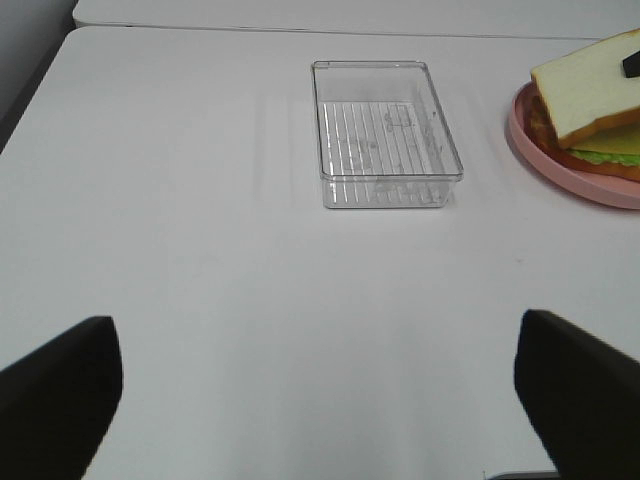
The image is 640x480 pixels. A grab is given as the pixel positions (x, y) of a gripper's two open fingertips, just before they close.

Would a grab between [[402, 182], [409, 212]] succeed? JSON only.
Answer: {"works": true}

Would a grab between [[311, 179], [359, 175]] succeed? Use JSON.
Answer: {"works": false, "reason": "off_balance"}

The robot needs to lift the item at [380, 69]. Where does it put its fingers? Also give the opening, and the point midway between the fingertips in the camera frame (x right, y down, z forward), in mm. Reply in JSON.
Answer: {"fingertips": [[409, 127], [458, 131]], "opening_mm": 52, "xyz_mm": [124, -95, 529]}

